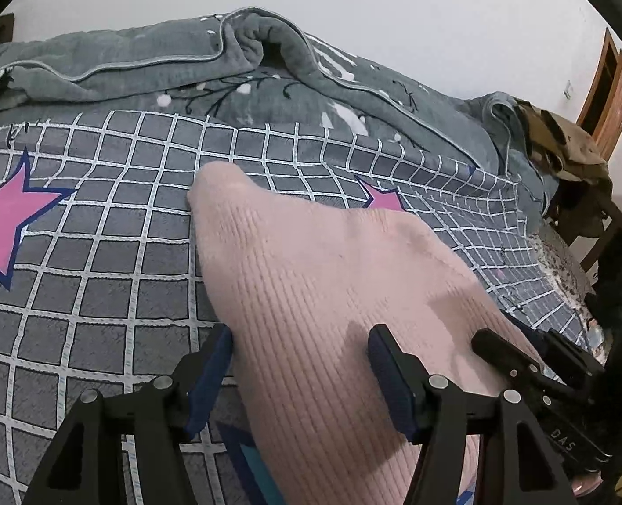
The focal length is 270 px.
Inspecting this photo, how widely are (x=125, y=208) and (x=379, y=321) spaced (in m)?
0.225

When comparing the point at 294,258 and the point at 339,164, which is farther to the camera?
the point at 339,164

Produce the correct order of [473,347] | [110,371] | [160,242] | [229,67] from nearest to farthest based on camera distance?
[110,371] < [473,347] < [160,242] < [229,67]

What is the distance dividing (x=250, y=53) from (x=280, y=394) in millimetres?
406

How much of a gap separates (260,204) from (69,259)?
15.8 centimetres

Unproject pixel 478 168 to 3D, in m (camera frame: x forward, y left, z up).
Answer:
(0.447, -0.336, 0.169)

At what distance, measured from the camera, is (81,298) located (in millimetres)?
131

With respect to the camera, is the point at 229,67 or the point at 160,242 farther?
the point at 229,67

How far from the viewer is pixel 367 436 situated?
85mm

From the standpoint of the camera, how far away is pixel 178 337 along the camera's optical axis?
143 millimetres

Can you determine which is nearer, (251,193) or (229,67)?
(251,193)

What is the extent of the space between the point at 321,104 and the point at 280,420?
39.3cm

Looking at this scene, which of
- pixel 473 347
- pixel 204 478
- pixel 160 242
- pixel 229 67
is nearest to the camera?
pixel 204 478

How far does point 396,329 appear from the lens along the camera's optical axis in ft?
0.440

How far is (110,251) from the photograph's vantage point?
166mm

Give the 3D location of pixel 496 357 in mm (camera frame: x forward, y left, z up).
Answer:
(132, -118, -65)

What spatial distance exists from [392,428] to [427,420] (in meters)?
0.033

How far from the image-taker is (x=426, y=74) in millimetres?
667

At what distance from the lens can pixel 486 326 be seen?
0.155 meters

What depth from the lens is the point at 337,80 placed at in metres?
0.371

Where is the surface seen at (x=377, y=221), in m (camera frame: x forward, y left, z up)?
(0.239, -0.061, 0.028)

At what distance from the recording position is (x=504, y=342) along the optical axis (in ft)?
0.430

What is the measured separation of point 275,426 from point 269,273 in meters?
0.073
